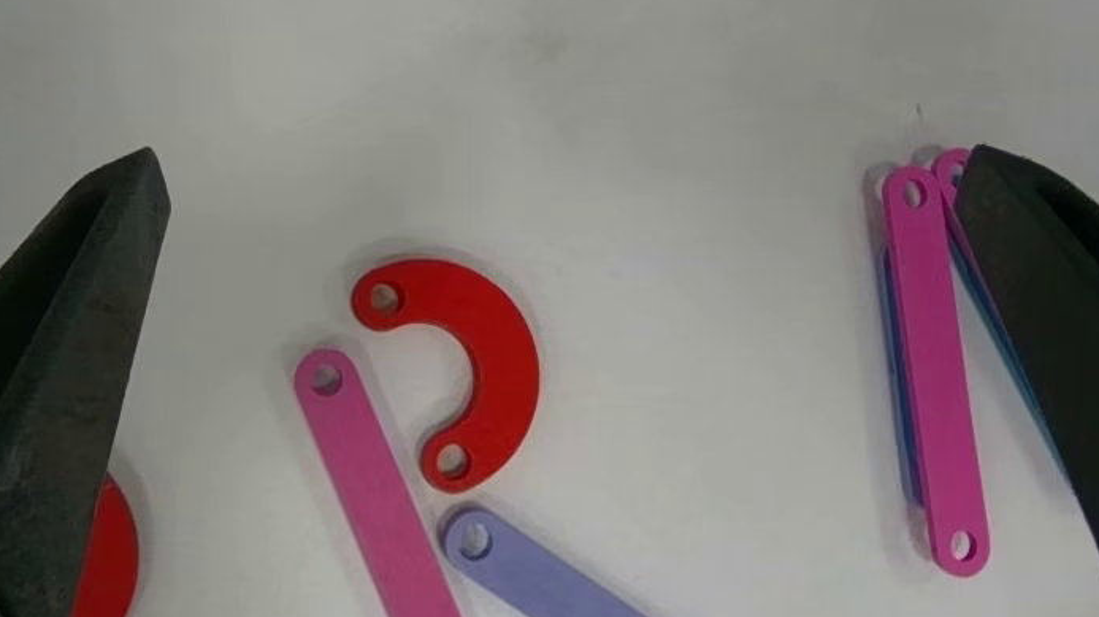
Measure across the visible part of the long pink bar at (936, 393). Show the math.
True span ≈ 13.0 cm
Edges: (906, 167), (961, 574)
Span in the image = √((961 - 906)² + (574 - 167)²) = 411 px
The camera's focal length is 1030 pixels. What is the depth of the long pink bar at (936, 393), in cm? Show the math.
Depth = focal length × true span / span in the image = 1030 × 13.0 / 411 = 32.6 cm
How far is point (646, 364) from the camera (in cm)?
31.5
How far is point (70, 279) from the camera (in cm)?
9.8
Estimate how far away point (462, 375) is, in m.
0.30
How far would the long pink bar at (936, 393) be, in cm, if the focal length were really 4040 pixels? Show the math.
Depth = focal length × true span / span in the image = 4040 × 13.0 / 411 = 127.8 cm
